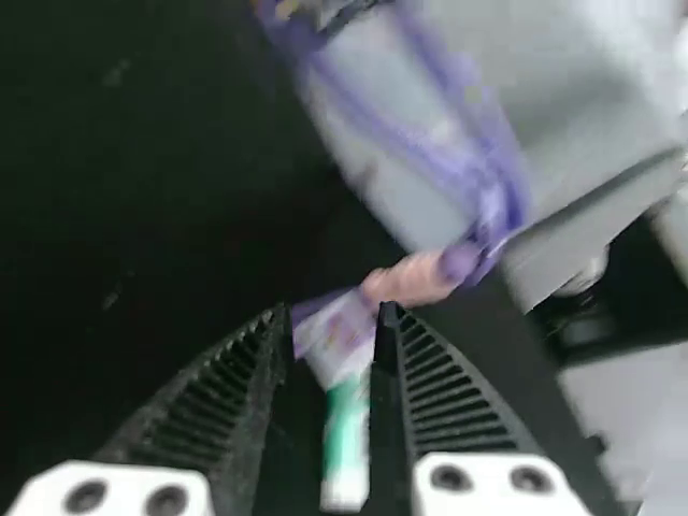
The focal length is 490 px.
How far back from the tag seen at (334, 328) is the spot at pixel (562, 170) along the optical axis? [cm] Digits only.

17.9

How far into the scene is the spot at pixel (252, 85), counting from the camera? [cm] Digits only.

34.2

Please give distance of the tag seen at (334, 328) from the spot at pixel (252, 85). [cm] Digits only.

18.9

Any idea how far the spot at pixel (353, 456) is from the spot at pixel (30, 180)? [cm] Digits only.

19.7

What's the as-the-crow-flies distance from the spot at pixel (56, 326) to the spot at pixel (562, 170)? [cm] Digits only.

40.5

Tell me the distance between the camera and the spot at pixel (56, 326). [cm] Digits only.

19.5

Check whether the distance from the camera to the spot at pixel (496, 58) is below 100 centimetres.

yes

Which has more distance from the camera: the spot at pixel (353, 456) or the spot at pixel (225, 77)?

spot at pixel (225, 77)

